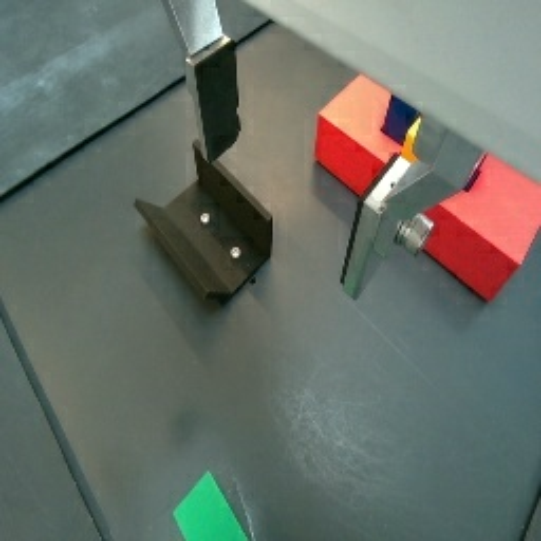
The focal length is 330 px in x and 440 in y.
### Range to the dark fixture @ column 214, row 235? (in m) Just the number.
0.365

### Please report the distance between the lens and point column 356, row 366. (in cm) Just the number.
30.8

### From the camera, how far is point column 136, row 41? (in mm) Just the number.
460

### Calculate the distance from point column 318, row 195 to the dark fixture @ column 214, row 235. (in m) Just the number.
0.131

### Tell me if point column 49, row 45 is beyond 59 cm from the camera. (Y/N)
N

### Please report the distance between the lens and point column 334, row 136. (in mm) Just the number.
379

